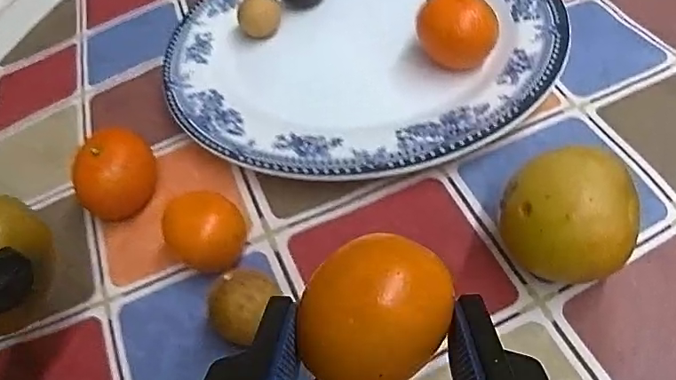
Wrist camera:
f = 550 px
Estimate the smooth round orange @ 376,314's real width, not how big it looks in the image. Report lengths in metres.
0.037 metres.
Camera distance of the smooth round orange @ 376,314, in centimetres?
10.5 centimetres.
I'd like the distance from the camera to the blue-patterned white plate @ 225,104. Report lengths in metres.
0.259 metres.
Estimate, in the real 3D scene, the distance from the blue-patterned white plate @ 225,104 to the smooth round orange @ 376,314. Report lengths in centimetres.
18.0 centimetres.
